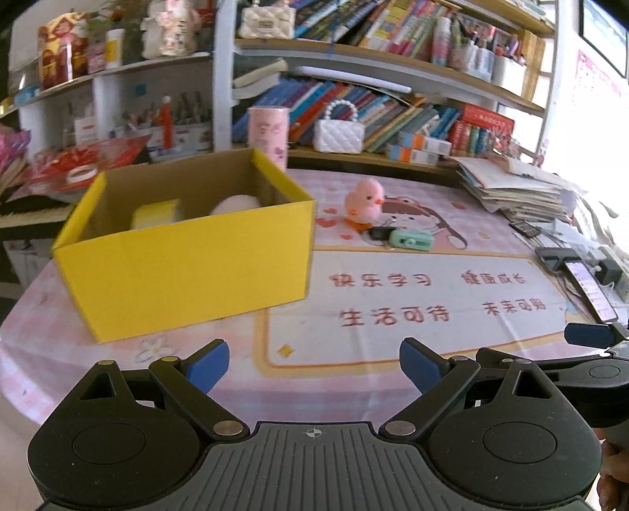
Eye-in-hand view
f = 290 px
depth of pixel <72, 326>
Reply in plain English.
Judging by eye, pixel <72, 326> is 24.7 centimeters from the camera.
How far does the camera sit from pixel <191, 348>? Reply in plain English.
Pixel <191, 348> is at a depth of 25.7 centimeters.
Give me the depth of pixel <333, 341>. Reply in plain English.
In this image, the depth of pixel <333, 341> is roughly 28.4 centimeters.
Give the range difference of pixel <288, 290> relative to pixel <142, 217>. Reply in plain English.
Relative to pixel <142, 217>, pixel <288, 290> is further back by 7.2 centimeters.
